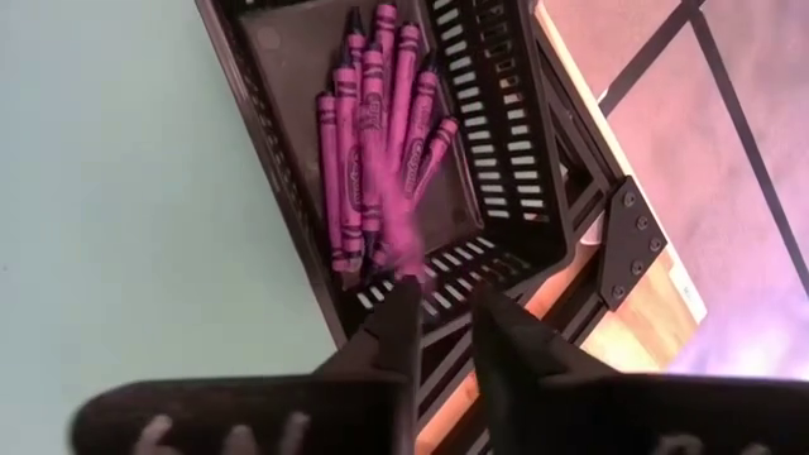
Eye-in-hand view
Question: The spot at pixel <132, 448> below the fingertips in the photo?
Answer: Yes.

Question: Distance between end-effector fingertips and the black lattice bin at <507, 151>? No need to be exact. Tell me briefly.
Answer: From the fingertips, the distance to the black lattice bin at <507, 151> comes to 10 cm.

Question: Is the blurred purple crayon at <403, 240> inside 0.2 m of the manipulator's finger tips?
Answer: yes

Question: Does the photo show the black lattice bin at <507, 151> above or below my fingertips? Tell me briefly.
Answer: The black lattice bin at <507, 151> appears above the fingertips in the photo.

